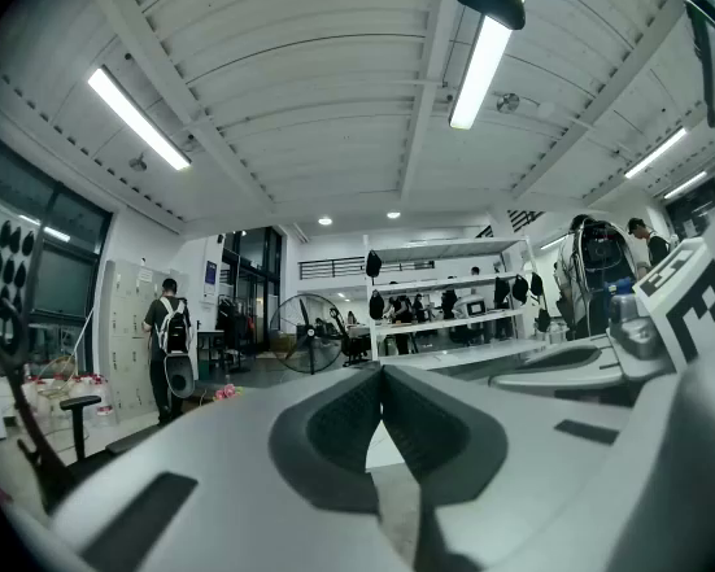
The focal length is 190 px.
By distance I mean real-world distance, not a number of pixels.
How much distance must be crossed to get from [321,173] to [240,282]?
13.783 feet

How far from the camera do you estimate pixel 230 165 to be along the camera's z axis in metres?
1.678

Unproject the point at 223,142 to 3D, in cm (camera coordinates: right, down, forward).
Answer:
(-137.8, -139.4, 148.5)

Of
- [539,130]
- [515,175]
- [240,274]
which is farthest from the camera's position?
[240,274]

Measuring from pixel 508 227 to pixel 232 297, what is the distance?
5.970m

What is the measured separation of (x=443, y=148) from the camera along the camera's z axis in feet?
5.852

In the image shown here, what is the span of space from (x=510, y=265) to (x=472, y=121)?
1979mm

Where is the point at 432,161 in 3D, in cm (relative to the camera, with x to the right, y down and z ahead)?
(89.4, -152.3, 200.3)

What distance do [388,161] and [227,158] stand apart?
1771mm

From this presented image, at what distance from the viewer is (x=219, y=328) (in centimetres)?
377.7

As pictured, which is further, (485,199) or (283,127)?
(485,199)

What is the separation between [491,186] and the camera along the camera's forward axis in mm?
2389

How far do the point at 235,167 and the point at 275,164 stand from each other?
17.83 inches

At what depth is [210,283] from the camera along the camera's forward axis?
11.885ft

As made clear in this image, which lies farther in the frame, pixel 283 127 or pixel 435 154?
pixel 435 154

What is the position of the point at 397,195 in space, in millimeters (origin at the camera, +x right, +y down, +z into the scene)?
(569, -1324, 2623)

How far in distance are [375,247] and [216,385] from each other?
2922mm

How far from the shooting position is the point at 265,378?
117.13 inches

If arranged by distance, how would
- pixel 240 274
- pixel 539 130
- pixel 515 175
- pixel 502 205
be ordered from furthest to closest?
pixel 240 274 → pixel 502 205 → pixel 515 175 → pixel 539 130

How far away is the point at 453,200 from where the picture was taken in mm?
2585

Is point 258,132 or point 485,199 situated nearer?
point 258,132

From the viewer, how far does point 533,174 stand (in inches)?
72.77

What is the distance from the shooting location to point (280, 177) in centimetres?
218.4
